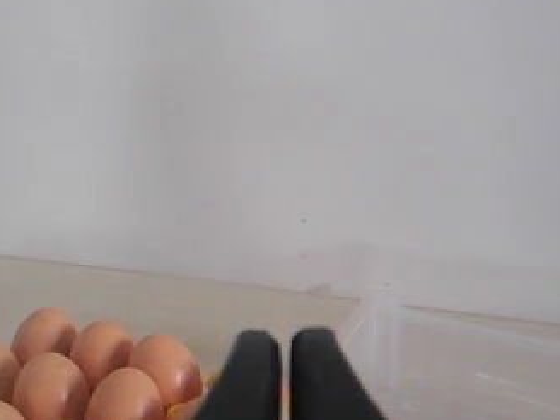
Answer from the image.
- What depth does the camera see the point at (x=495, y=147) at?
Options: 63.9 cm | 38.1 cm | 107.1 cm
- 63.9 cm
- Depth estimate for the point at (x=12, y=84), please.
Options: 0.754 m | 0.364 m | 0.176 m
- 0.754 m
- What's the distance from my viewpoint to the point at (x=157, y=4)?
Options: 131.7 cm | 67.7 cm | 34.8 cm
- 67.7 cm
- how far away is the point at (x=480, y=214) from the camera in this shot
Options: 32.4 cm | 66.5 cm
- 66.5 cm
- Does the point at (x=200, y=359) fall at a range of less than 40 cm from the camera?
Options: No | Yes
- No
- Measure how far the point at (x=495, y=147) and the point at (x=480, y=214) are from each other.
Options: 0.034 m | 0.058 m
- 0.058 m
